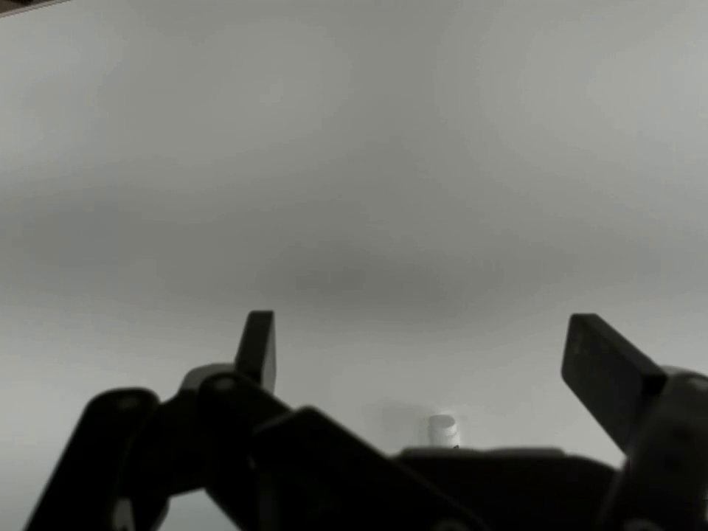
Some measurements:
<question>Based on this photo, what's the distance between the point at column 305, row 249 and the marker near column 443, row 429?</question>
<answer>13.6 centimeters</answer>
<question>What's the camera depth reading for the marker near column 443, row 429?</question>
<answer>32.3 centimeters</answer>
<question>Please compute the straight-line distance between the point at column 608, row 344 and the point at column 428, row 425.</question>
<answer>19.8 centimeters</answer>
